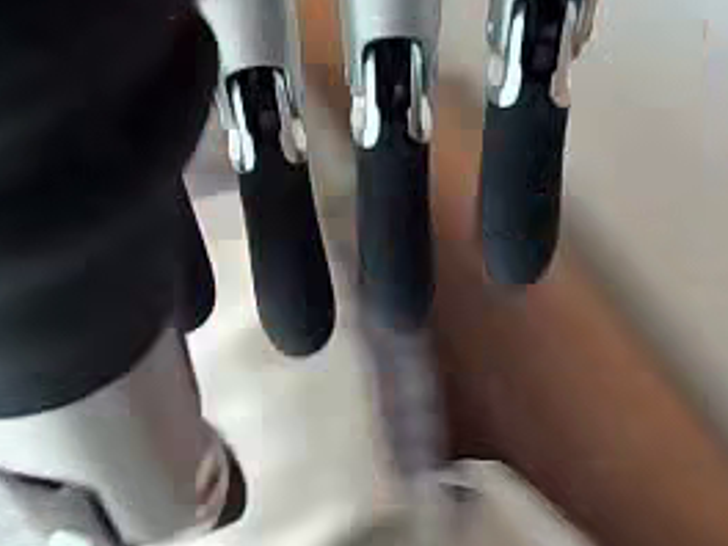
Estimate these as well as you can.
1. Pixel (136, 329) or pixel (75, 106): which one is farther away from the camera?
Of pixel (136, 329) and pixel (75, 106), the one sitting further away is pixel (136, 329).
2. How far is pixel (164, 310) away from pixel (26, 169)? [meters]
Taking depth into account, pixel (164, 310) and pixel (26, 169) are 0.03 m apart.
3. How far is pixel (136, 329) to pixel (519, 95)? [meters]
Pixel (519, 95) lies at a distance from pixel (136, 329) of about 0.08 m.
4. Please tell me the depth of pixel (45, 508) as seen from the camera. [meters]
From the lens, pixel (45, 508) is about 0.11 m away.
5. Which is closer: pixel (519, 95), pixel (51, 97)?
In this photo, of pixel (519, 95) and pixel (51, 97), the one closer to the camera is pixel (51, 97).
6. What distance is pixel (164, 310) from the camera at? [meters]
The distance from the camera to pixel (164, 310) comes out to 0.10 m.
